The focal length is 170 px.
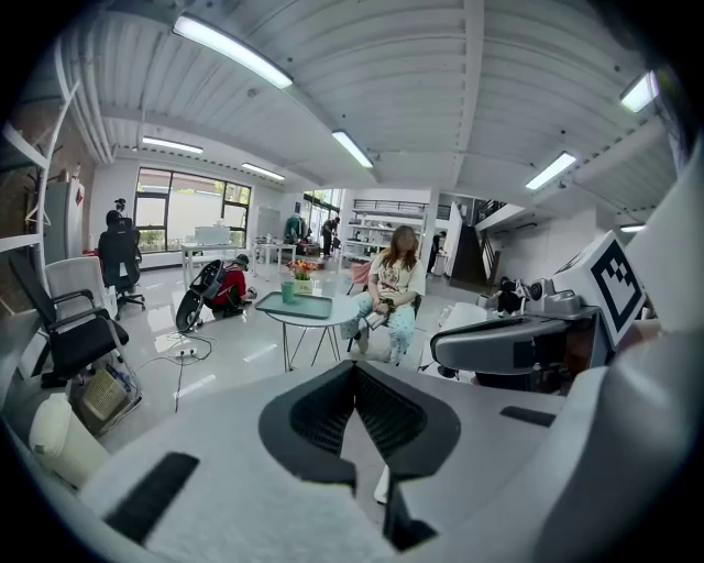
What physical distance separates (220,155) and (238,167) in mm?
912

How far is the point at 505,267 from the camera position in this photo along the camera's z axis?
4856 millimetres

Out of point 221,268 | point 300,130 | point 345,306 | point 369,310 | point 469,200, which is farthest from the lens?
point 469,200

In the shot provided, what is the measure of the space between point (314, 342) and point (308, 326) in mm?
1054

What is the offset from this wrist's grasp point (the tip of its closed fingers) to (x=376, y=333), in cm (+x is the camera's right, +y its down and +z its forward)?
(27.7, 58.1, 178.1)

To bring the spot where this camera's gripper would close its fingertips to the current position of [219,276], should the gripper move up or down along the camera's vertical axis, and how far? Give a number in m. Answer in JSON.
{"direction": "up", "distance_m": 0.089}

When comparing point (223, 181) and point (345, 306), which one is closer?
point (345, 306)

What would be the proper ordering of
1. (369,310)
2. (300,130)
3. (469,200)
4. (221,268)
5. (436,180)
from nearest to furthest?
(369,310)
(221,268)
(300,130)
(436,180)
(469,200)

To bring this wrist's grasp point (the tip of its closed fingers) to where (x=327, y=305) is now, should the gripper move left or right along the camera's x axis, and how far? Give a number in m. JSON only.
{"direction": "left", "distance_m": 0.134}

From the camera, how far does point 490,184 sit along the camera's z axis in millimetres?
2797

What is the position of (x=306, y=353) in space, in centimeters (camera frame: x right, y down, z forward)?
(-40.6, 64.9, 136.6)

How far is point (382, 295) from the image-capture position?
52.52 inches

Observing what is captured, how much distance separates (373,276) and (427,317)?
1819 mm

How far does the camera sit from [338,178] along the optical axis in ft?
14.639

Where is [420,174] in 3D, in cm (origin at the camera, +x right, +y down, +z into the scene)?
(161.1, -250.3, 338.2)

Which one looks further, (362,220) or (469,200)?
(469,200)

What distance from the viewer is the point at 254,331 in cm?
153.4

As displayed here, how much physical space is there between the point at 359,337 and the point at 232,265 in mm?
1639

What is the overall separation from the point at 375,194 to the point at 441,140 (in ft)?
14.266

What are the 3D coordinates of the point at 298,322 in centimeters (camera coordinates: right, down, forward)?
(-20.3, 16.2, 60.0)

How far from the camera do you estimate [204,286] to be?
1.401m

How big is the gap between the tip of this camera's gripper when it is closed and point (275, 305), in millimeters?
709

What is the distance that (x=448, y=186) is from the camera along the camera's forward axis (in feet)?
10.900

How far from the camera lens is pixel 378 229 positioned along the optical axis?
379.5cm

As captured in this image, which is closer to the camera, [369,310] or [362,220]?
[369,310]

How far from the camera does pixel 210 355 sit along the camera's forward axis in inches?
41.36

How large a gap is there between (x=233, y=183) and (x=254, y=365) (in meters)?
5.407
